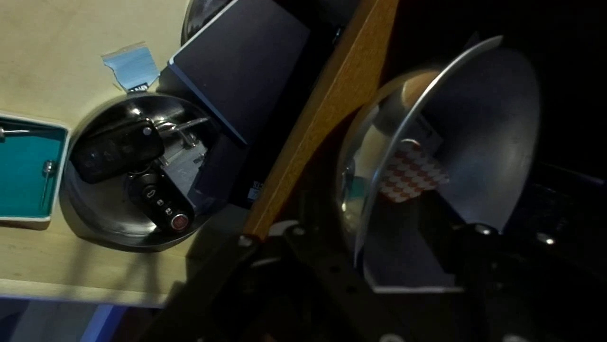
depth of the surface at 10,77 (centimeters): 22.4
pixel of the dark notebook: 242,61
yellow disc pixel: No yellow disc in this image
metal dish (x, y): 137,237
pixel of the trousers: Not found
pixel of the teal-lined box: 29,176
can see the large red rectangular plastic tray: Nope
